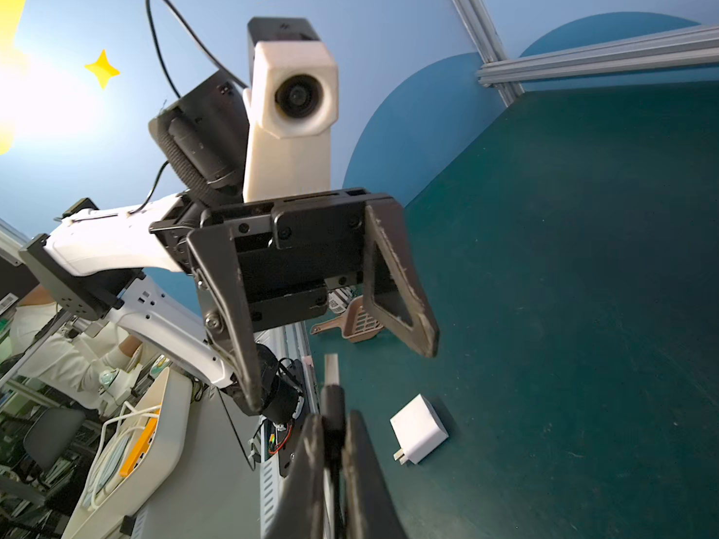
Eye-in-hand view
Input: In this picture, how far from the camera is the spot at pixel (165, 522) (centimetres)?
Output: 63.4 centimetres.
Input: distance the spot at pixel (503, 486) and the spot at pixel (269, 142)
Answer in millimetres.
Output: 367 millimetres.
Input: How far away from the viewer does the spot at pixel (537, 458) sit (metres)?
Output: 0.344 metres.
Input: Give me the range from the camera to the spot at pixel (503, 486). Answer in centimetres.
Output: 34.7 centimetres.
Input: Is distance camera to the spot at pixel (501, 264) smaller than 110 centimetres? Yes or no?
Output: Yes.
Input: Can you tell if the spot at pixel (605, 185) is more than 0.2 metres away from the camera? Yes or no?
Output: Yes.
